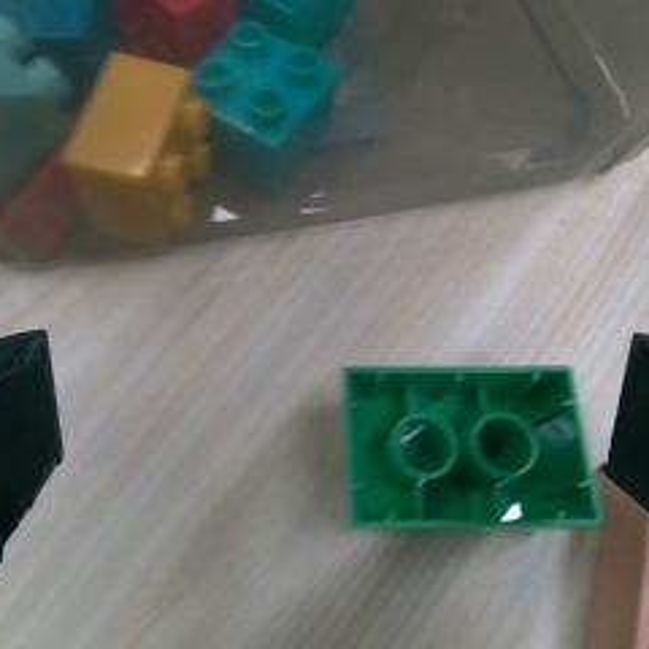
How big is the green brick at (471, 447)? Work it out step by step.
Real size ≈ 4.7 cm
Edge pixels: (347, 447), (585, 447)
Size in the image = 585 - 347 = 238 px
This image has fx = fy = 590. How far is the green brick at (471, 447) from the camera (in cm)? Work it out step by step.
Distance from the camera = focal length × real size / size in the image = 590 × 4.7 / 238 = 11.7 cm
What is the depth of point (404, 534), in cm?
13.1
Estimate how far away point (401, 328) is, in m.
0.150
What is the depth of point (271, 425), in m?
0.141
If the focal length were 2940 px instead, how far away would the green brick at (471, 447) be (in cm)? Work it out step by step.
Distance from the camera = focal length × real size / size in the image = 2940 × 4.7 / 238 = 58.1 cm
